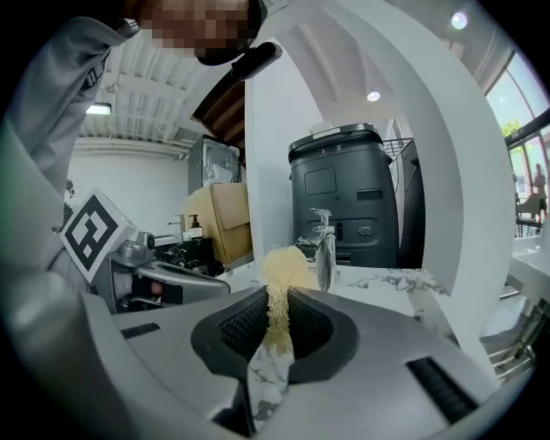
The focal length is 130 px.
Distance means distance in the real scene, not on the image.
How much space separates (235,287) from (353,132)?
0.795 meters

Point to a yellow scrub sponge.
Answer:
[281,268]

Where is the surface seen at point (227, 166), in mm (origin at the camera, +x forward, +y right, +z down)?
(1707, -729, -800)

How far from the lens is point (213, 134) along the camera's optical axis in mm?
2159

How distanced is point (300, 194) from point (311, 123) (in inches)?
80.95

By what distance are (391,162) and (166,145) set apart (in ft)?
12.539

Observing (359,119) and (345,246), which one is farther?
(359,119)

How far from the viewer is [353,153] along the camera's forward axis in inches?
21.29

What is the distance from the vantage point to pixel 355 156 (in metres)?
0.538

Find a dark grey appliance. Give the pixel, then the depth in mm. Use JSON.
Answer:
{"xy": [344, 189], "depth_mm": 572}

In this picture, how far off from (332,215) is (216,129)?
8.847ft

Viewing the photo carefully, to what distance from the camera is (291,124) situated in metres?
1.253

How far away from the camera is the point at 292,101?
1370mm

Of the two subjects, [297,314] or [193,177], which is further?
[193,177]

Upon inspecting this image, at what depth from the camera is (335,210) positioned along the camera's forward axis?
59.8 cm

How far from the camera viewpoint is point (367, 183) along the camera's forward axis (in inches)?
20.48

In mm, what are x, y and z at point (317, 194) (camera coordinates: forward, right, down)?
(644, 203, -141)

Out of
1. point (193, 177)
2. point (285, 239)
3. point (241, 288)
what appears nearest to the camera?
point (241, 288)

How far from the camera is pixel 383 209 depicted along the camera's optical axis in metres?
0.493
